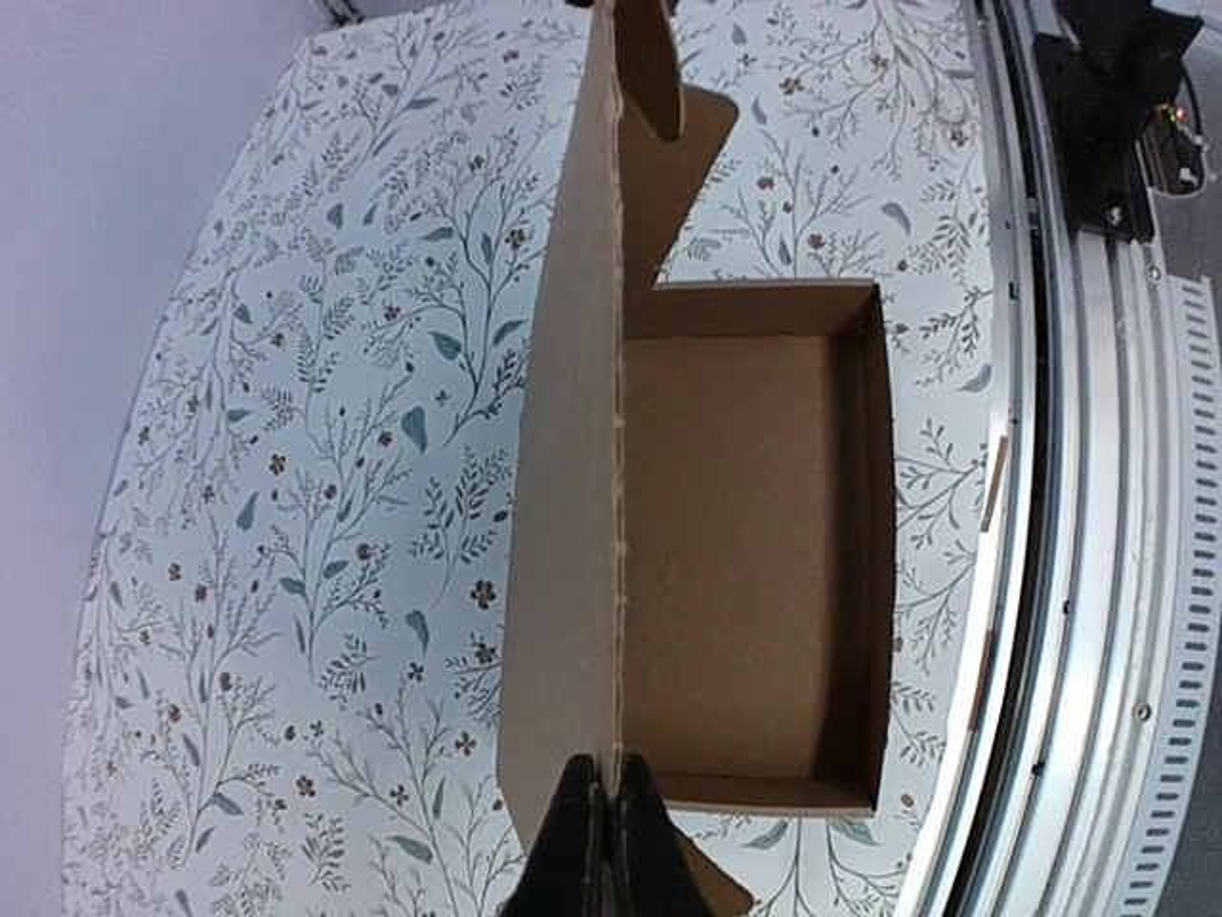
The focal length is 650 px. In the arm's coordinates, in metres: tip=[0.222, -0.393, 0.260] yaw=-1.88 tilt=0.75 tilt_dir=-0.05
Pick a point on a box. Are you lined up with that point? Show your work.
Box: at (701, 597)
Where the gripper would land if lowered straight down: (720, 678)
Offset right in the image ~ -0.010 m
Offset up in the image ~ 0.044 m
Image right, in the arm's axes = (cos(yaw), sin(yaw)) = (cos(-1.88), sin(-1.88)) = (-0.304, -0.953)
Image up, in the arm's axes = (-sin(yaw), cos(yaw)) = (0.953, -0.304)
Move = offset right * image right + offset up * image up = -0.010 * (-0.304, -0.953) + 0.044 * (0.953, -0.304) = (0.045, -0.004) m
New position = tip + move = (0.222, -0.393) + (0.045, -0.004) = (0.267, -0.397) m
Length of the move = sqrt(0.045**2 + (-0.004)**2) = 0.045 m
Lined up (within 0.02 m)? 0.045 >= 0.02, so no
